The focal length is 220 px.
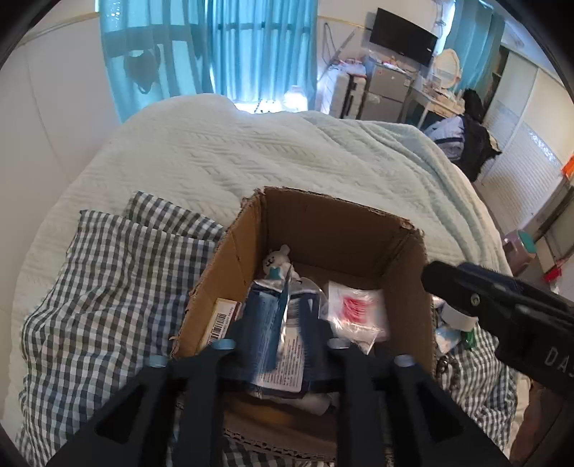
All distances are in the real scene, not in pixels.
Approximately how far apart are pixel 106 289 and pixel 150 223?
0.128 m

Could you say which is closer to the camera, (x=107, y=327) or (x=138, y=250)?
(x=107, y=327)

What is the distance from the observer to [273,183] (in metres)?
0.442

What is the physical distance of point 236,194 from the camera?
0.413 m

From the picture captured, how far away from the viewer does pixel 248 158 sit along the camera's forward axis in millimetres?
471

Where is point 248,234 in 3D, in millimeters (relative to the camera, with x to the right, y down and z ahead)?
(-38, -15, 276)

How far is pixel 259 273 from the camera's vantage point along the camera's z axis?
1.135ft

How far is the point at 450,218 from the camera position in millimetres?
440

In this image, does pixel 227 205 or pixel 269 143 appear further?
pixel 269 143

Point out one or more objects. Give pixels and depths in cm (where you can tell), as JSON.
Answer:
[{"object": "grey-and-white checked cloth", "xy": [118, 287], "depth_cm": 26.2}, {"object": "small white plush toy", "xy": [276, 260], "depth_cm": 32.4}, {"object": "thin silver foil blister strip", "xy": [286, 299]}, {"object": "open brown cardboard box", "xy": [344, 230], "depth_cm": 29.0}]

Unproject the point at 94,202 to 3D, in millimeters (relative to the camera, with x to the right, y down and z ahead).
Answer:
(-349, -83, 304)

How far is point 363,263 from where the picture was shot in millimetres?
327

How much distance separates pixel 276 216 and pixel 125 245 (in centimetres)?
24.8

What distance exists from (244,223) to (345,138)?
49.9cm

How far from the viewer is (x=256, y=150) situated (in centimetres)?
49.4

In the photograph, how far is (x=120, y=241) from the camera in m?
0.291

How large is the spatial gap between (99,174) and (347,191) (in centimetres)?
54.8

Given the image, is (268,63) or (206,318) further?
(268,63)
